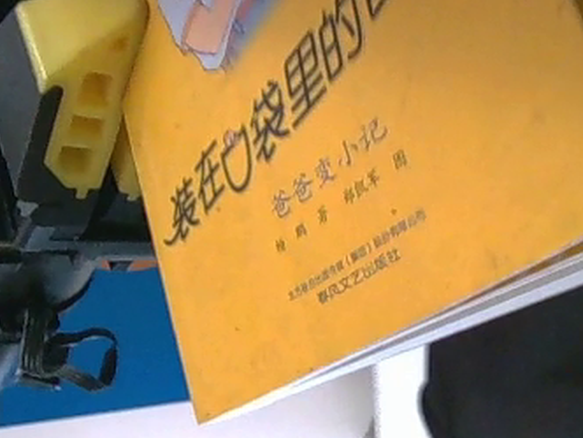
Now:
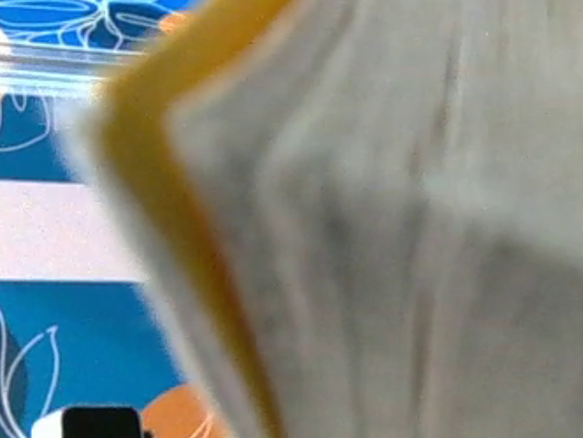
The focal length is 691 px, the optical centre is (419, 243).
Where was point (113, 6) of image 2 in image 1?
out of view
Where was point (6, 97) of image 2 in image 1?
out of view
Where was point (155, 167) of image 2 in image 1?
moved
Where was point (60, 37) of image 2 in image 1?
out of view
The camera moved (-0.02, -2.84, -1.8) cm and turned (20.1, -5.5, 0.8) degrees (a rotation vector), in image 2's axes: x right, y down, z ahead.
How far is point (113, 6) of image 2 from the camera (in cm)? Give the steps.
Same point in image 1: out of view, so can't triangulate
Depth by eye ≈ 67.8 cm
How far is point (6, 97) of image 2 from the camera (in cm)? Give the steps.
Same point in image 1: out of view, so can't triangulate
Depth by eye ≈ 74.6 cm
